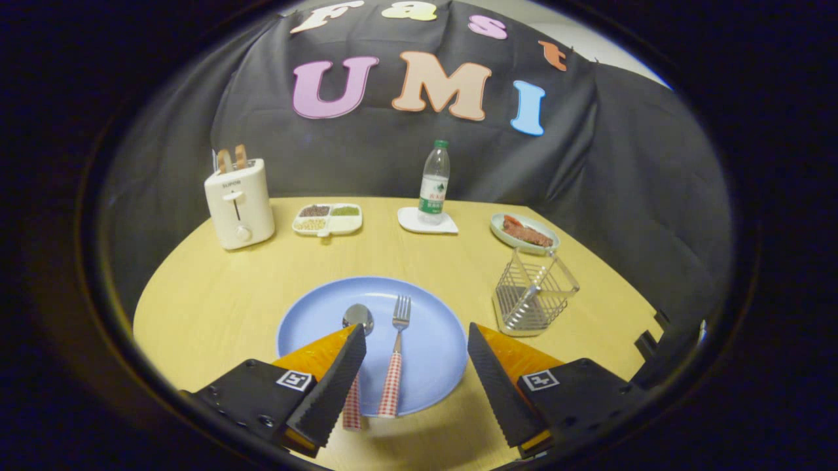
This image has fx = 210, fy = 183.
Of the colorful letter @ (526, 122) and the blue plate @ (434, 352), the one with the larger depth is the colorful letter.
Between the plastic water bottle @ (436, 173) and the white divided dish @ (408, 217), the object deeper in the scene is the white divided dish.
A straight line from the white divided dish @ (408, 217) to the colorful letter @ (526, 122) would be 697 millimetres long.
